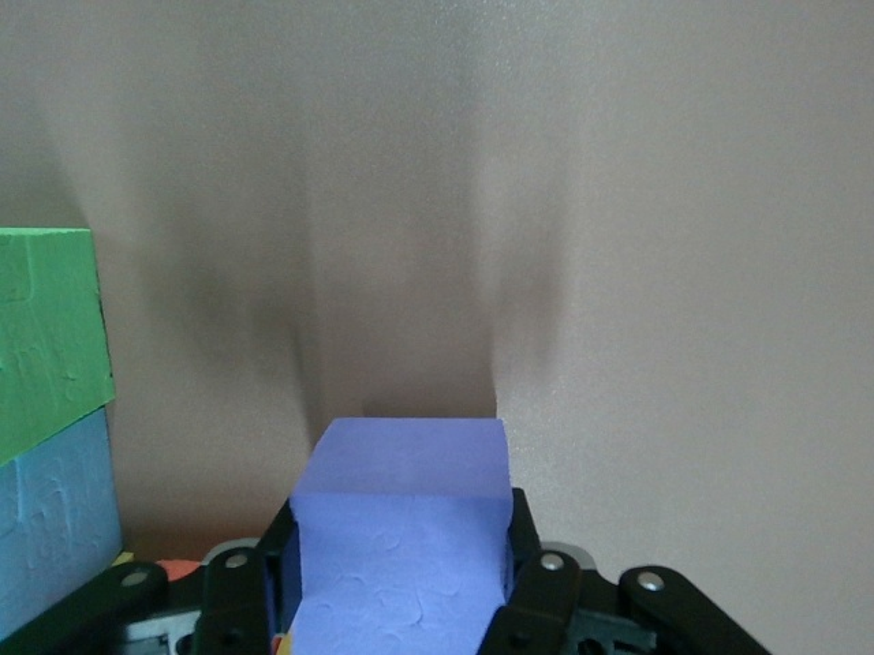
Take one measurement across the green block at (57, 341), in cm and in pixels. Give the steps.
Actual size ≈ 6.4 cm
Edge pixels: (57, 228), (57, 433)
Size in the image = 433 − 228 = 205 px
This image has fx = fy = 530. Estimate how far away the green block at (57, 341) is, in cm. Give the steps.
Distance = focal length × actual size ÷ size in the image = 530 × 6.4 ÷ 205 = 16.5 cm
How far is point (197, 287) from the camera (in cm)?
18.3
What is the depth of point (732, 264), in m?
0.182
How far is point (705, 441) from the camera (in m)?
0.196
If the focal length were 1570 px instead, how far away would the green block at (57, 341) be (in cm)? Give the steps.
Distance = focal length × actual size ÷ size in the image = 1570 × 6.4 ÷ 205 = 49.0 cm
